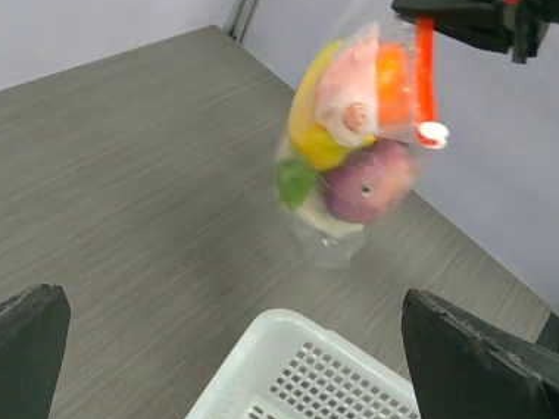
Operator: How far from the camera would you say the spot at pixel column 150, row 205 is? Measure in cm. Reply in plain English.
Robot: The depth of the spot at pixel column 150, row 205 is 69.0 centimetres.
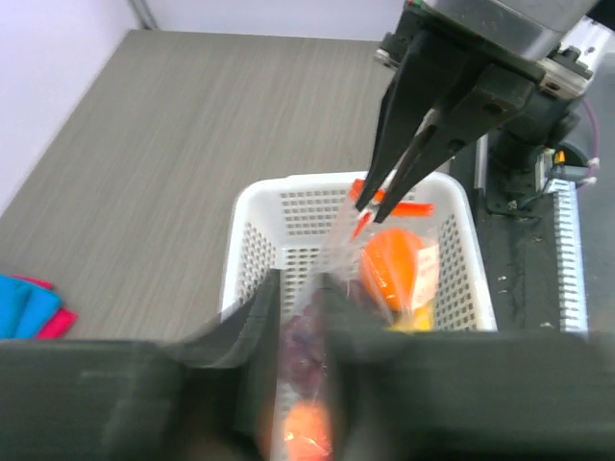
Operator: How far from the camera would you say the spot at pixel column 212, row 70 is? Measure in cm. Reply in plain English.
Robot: The depth of the spot at pixel column 212, row 70 is 73.6 centimetres.
